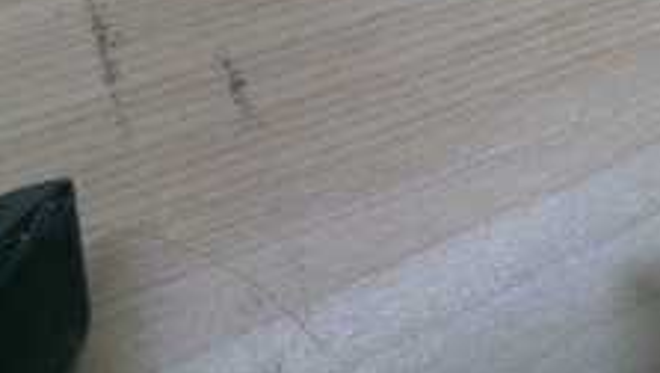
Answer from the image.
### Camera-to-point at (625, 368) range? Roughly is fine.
Roughly 10 cm from the viewpoint.

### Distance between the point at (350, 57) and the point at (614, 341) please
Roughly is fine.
Close to 7 cm.

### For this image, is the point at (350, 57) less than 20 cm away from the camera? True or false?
True

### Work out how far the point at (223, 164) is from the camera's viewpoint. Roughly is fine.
It's 11 cm away.

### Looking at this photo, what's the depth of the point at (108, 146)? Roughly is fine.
Maybe 11 cm.

